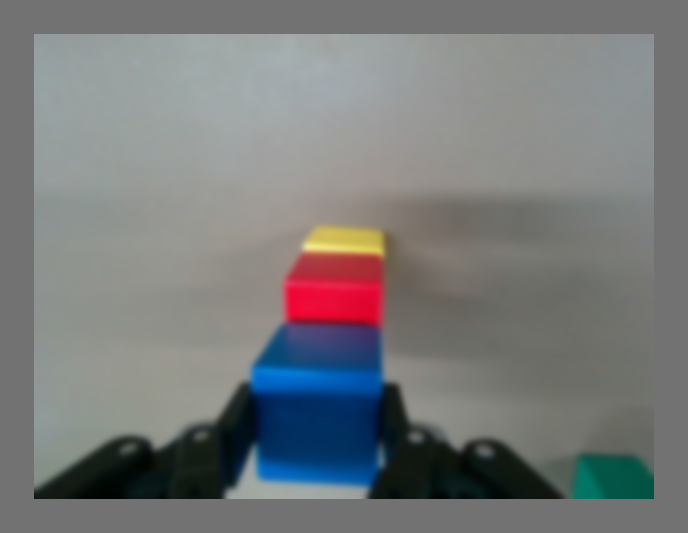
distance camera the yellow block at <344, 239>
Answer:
~9.4 in
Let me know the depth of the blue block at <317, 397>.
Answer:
~5.3 in
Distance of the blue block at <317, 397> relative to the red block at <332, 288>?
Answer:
~2.2 in
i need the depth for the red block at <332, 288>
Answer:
~6.9 in
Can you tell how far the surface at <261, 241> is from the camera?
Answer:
~10.9 in
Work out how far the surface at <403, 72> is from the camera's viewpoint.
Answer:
~9.2 in
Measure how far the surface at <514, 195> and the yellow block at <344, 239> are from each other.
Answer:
~4.7 in
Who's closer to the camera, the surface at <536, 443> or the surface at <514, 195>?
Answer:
the surface at <514, 195>
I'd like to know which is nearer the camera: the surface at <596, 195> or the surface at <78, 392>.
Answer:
the surface at <596, 195>
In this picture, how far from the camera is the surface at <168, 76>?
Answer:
~9.6 in
